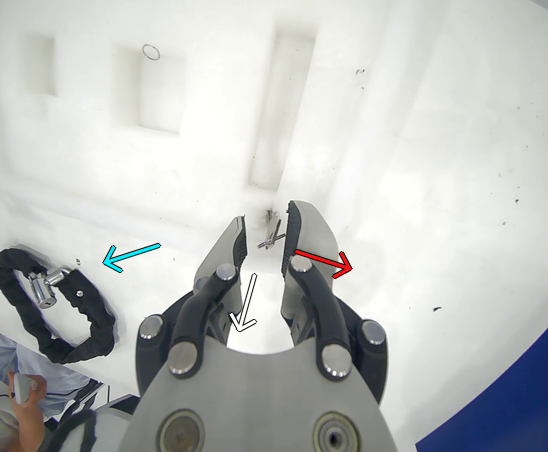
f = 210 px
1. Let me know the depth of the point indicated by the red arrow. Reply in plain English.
Approximately 186 mm.
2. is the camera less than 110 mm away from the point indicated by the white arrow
No.
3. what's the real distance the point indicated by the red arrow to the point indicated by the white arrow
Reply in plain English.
Close to 147 mm.
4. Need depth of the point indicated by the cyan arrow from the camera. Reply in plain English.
It's roughly 229 mm from the lens.
